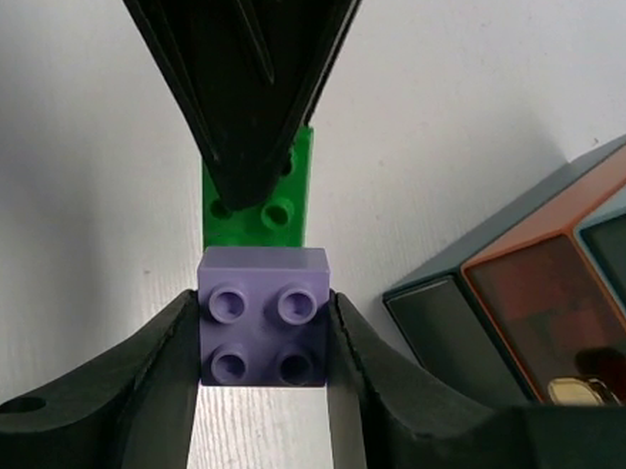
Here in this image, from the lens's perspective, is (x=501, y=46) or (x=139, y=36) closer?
(x=139, y=36)

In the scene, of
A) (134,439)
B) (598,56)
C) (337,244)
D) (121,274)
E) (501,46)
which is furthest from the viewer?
(598,56)

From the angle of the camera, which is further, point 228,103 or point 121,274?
point 121,274

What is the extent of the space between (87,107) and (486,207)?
287mm

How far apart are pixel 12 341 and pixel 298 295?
0.21 metres

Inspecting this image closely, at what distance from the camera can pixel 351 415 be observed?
0.289 feet

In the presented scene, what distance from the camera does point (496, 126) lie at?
0.45m

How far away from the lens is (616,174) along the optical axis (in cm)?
27.1

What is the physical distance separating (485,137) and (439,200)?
0.251ft

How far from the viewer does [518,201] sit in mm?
420

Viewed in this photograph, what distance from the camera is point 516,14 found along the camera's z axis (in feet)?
1.65

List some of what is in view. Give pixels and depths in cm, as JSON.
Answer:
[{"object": "lilac lego", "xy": [264, 315], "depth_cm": 13.1}]

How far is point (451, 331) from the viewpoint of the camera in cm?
31.5

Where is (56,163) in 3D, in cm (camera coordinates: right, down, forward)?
(-14.4, -4.0, 30.6)

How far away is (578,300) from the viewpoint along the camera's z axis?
24.0cm

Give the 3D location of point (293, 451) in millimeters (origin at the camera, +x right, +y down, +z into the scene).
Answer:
(-11, 123, 314)

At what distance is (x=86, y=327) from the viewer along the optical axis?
289 millimetres

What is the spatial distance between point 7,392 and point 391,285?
232mm
